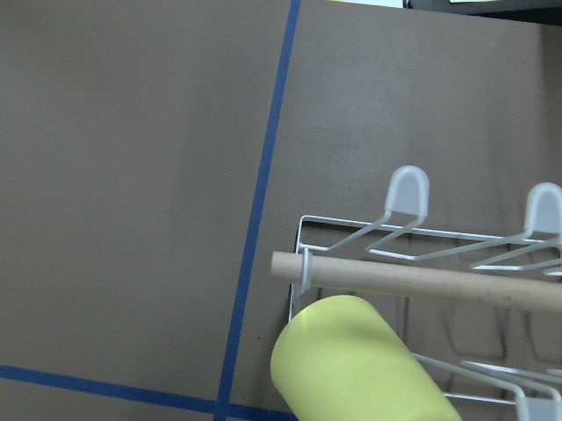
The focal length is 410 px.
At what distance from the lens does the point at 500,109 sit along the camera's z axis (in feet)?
1.27

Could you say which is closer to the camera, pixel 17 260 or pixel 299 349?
pixel 299 349

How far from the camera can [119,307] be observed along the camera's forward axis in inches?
13.48

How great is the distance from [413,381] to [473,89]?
31.3 cm

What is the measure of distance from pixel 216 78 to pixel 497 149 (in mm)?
275

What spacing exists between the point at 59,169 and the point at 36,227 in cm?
5.6

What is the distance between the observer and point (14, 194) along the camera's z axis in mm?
370

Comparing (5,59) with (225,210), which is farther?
(5,59)

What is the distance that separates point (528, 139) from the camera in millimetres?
378

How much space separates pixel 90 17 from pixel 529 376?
0.53m

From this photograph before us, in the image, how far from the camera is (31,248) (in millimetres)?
356

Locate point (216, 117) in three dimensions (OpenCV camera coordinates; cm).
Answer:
(-6.3, -8.7, 38.7)

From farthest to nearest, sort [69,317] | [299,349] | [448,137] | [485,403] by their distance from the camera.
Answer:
1. [448,137]
2. [69,317]
3. [485,403]
4. [299,349]

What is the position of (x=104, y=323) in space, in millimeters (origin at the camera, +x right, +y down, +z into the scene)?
(-149, 95, 339)

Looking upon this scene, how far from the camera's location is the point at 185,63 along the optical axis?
0.40m

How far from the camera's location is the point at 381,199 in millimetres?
364

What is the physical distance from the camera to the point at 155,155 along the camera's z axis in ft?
1.24

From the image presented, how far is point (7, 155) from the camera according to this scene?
380 millimetres

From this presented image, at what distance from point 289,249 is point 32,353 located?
0.23 metres

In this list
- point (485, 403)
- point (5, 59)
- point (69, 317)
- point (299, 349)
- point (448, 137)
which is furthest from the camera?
point (5, 59)

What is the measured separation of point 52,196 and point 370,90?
0.31m

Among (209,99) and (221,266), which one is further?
(209,99)

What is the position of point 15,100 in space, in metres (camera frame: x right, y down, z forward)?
(-0.260, -0.107, 0.395)
